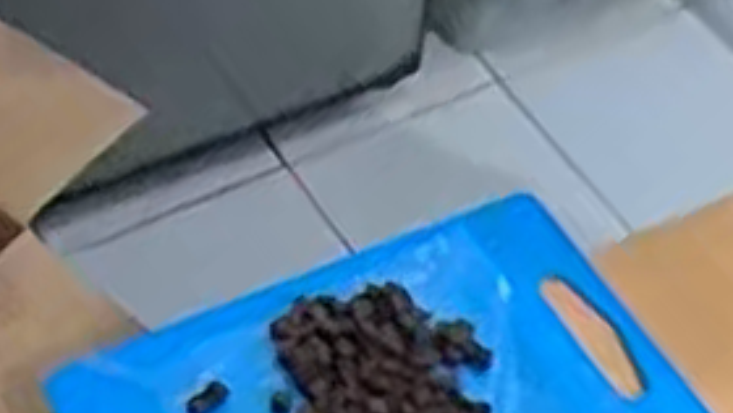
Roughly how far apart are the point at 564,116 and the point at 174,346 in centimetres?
122.2

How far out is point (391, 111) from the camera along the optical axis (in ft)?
6.057

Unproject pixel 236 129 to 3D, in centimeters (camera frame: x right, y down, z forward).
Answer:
(-14.4, -8.6, 179.3)

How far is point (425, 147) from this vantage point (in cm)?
186.9

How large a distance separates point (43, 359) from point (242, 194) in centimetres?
96.8

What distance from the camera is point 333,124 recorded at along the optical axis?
1.820 metres

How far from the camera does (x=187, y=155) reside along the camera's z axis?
173.7cm

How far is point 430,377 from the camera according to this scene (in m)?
0.795

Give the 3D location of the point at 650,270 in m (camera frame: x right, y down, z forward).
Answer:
(0.150, 0.034, 0.866)

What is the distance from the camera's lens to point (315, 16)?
1.803m

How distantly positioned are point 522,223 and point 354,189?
38.70 inches

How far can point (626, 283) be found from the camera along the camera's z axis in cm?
86.3

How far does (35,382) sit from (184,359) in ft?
0.279

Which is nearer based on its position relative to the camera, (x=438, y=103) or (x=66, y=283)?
(x=66, y=283)

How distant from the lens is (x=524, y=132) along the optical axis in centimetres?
193.7

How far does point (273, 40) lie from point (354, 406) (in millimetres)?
1083

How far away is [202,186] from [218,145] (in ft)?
0.159

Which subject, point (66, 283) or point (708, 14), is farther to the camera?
point (708, 14)

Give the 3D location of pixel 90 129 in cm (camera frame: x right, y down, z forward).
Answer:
(-16.1, -4.5, 93.3)

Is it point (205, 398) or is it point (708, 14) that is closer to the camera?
point (205, 398)

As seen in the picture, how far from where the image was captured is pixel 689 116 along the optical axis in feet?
6.504
